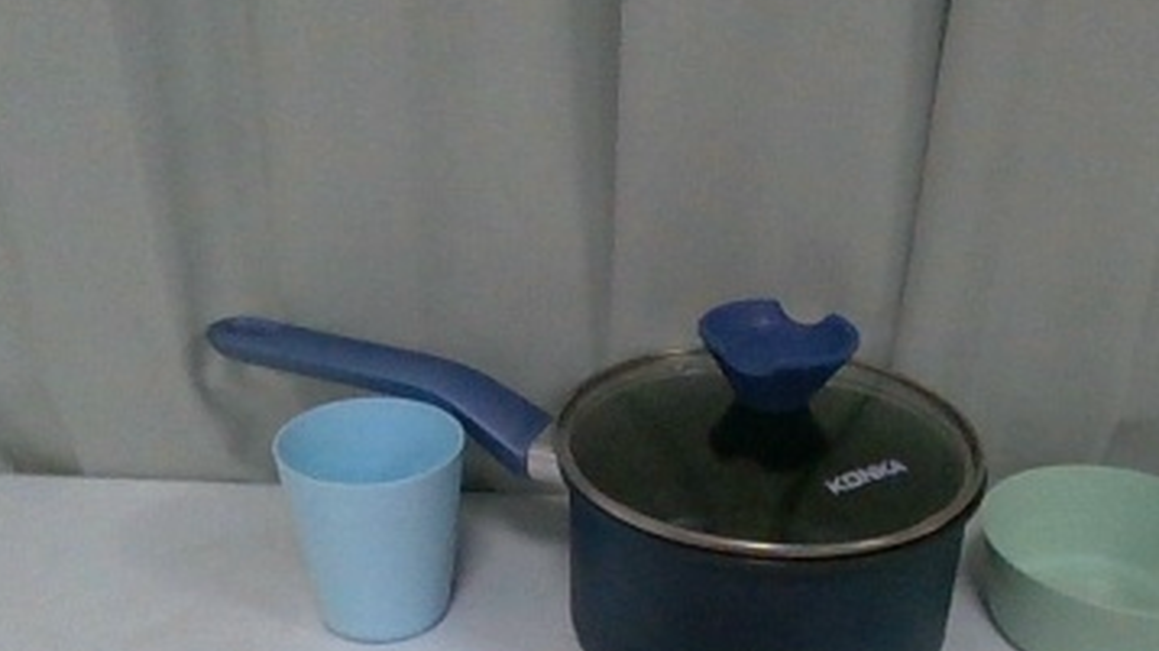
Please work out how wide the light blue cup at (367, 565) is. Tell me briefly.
The physical width of the light blue cup at (367, 565) comes out to 0.065 m.
